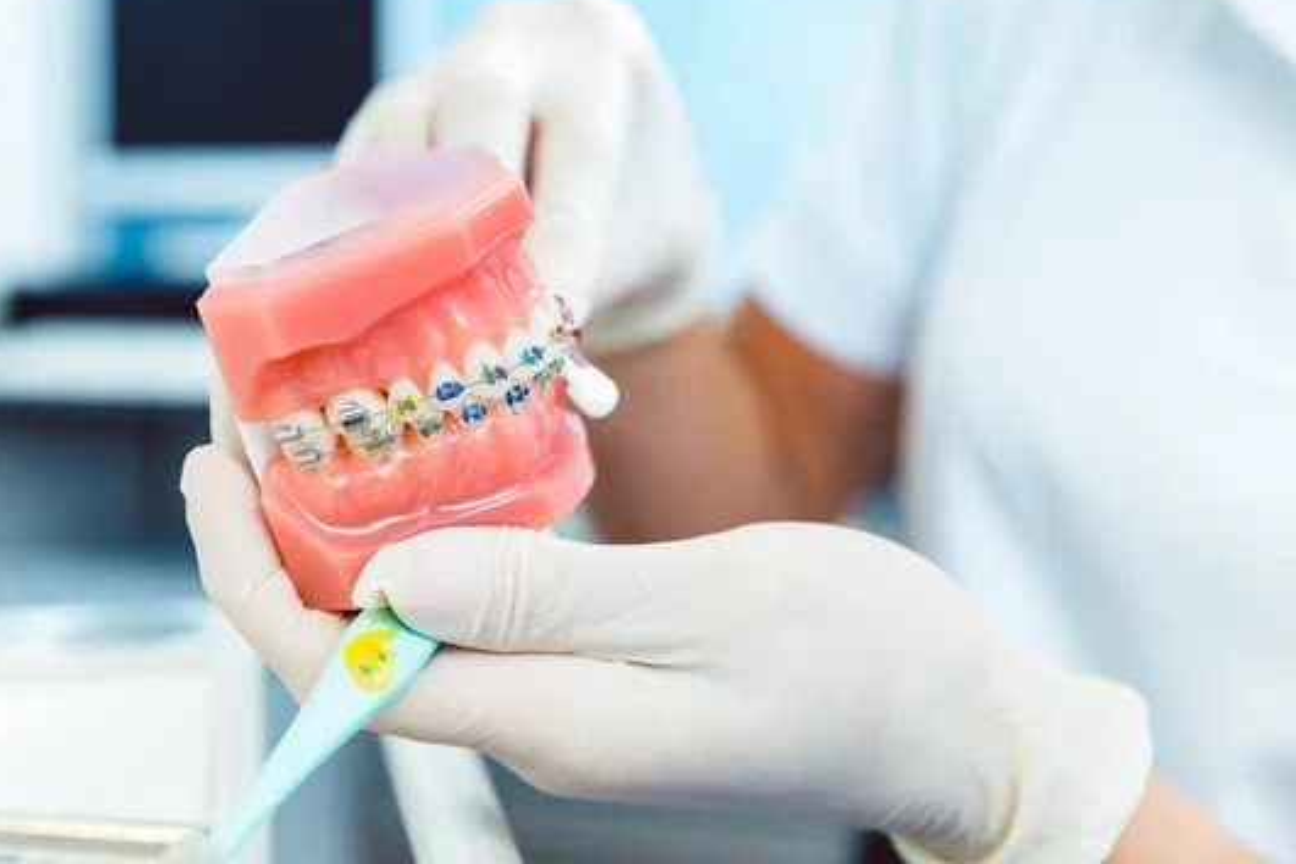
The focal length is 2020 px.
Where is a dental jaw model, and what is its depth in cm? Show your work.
Pixel: (399, 364)
Edge pixels: (379, 159), (413, 530)
Size in the image = sqrt((413 - 379)**2 + (530 - 159)**2) = 373 px
Actual size ~ 6.3 cm
Depth = focal length * actual size / size in the image = 2020 * 6.3 / 373 = 34.1 cm
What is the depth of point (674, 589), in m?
0.34
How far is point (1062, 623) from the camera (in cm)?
48.3
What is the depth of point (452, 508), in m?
0.35
